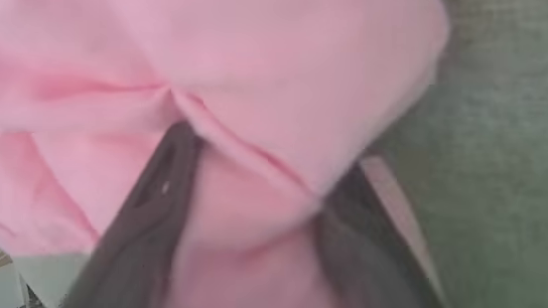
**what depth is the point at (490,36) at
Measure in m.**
0.090 meters

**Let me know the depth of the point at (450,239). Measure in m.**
0.108 meters

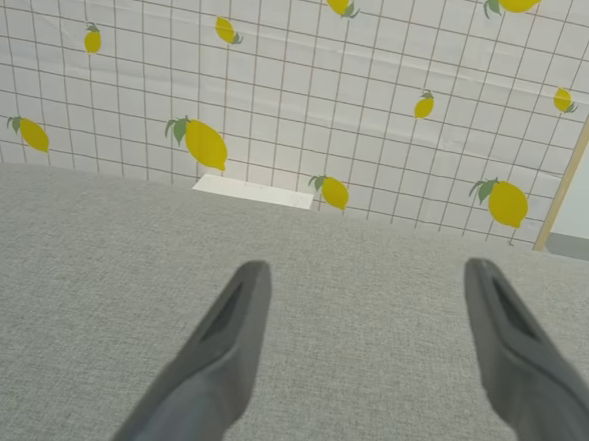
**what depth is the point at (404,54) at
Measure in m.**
0.813 meters

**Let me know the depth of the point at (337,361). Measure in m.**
0.264 meters

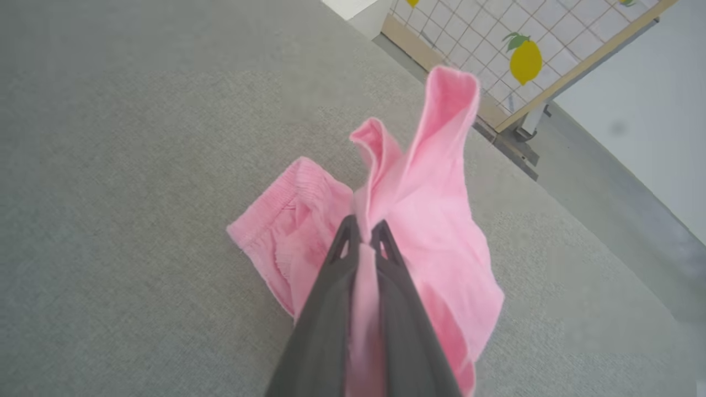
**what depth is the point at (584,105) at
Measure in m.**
0.737 meters

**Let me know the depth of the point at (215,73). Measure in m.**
0.244 meters

